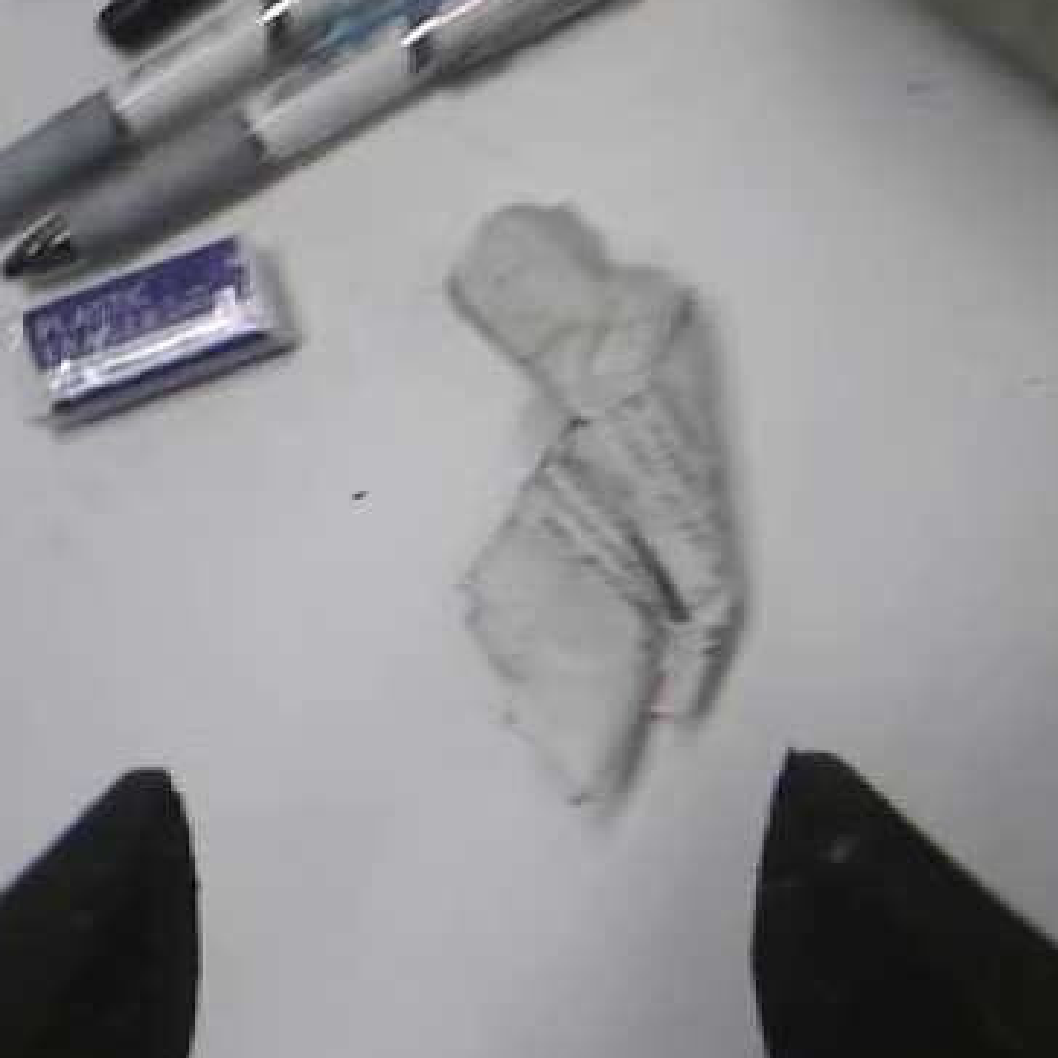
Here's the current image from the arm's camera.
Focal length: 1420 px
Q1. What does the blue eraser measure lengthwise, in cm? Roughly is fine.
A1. 5

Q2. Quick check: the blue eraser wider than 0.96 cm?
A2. Yes

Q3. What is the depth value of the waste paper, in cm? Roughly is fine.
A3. 24

